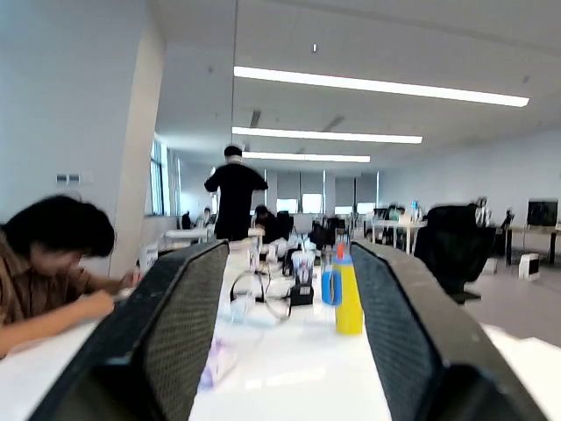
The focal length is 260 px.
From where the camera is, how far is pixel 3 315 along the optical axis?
0.66 meters

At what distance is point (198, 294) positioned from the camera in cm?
7.6

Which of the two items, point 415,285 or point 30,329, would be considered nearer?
point 415,285

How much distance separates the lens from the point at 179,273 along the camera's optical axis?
6.8 centimetres

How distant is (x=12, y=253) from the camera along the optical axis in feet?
2.44

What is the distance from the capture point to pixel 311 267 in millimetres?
1075

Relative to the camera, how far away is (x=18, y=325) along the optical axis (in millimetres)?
634

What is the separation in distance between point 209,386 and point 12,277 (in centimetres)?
69.6

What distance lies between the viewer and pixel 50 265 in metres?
0.79

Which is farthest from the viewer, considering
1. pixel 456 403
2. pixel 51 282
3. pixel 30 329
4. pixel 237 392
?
pixel 51 282

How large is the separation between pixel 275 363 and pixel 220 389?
0.13 meters

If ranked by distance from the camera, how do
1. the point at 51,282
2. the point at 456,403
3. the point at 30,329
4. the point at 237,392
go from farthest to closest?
the point at 51,282
the point at 30,329
the point at 237,392
the point at 456,403

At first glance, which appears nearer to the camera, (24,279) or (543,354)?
(543,354)

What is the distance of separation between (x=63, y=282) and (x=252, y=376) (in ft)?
2.55

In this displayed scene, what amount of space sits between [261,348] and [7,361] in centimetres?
56.7

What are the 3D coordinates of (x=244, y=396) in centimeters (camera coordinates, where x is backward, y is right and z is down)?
(-48.2, -7.6, 30.2)

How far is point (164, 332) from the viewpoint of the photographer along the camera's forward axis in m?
0.06

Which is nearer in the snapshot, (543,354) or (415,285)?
(415,285)

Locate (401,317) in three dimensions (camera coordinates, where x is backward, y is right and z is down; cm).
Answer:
(-6.1, 2.7, 2.0)

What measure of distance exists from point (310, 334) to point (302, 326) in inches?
2.14

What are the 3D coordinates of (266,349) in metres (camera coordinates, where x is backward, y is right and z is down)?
(-0.642, -0.048, 0.291)

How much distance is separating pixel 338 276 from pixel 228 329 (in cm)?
34.7

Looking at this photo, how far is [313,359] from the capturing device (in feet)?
1.97
